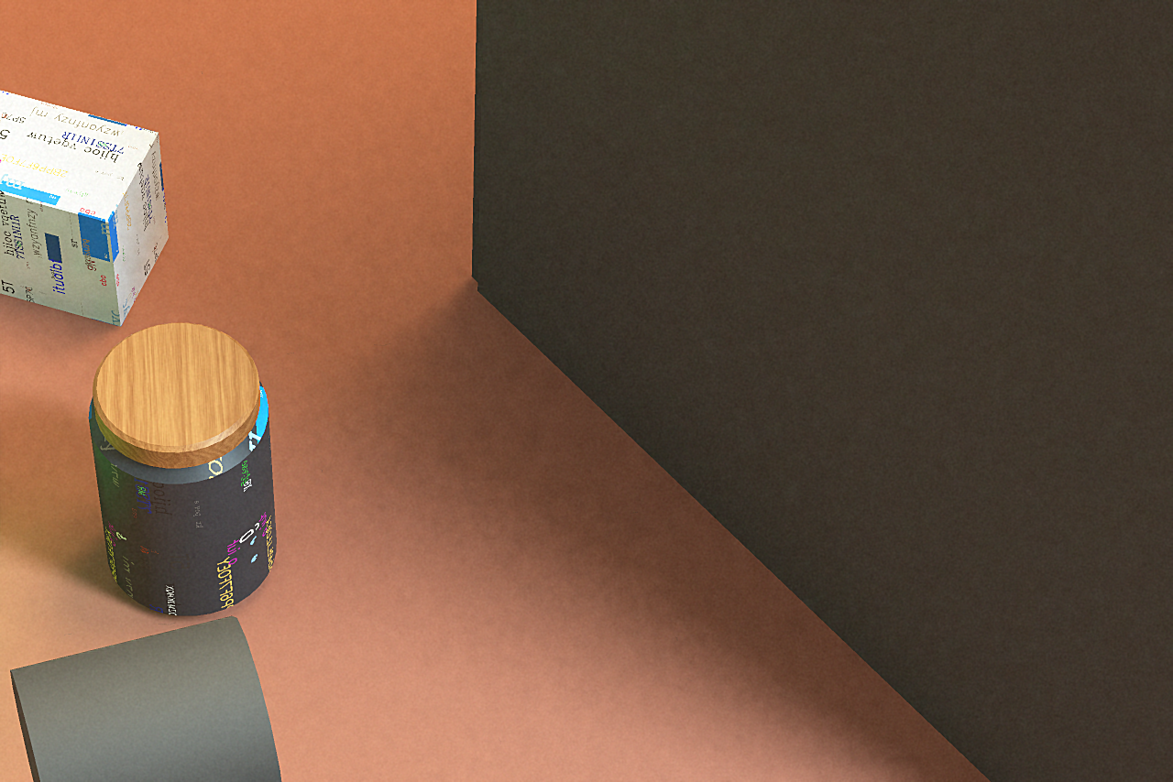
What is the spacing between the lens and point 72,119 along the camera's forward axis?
59.88 inches

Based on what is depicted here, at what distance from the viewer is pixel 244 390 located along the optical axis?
1.363m

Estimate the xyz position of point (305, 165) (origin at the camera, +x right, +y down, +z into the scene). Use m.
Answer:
(-0.142, -0.114, 1.614)

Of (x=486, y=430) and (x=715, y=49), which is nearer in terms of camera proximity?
(x=715, y=49)

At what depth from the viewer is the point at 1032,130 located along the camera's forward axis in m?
1.134

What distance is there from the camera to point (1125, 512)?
3.971 feet

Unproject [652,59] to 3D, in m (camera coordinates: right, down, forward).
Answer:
(0.027, -0.137, 1.320)

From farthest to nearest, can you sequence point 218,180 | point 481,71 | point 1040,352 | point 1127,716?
point 218,180 > point 481,71 > point 1127,716 > point 1040,352

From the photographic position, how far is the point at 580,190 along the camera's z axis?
1428 mm

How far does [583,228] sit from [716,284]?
9.6 centimetres

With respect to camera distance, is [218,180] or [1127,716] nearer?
[1127,716]

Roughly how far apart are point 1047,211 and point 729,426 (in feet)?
1.006

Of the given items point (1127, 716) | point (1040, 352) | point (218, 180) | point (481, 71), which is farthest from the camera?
point (218, 180)

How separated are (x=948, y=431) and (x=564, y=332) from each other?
11.08 inches

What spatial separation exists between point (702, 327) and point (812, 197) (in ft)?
0.468

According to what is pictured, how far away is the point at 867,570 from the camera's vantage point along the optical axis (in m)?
1.395

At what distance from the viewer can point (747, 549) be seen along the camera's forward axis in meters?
1.476

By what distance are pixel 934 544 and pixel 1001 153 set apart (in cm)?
23.6

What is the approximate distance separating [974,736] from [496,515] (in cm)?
24.7

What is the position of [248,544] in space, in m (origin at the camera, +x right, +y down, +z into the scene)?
(-0.150, 0.068, 1.414)

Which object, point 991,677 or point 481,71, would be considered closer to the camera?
point 991,677

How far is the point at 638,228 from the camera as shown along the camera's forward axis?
1.403 metres

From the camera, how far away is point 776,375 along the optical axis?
137.2 centimetres
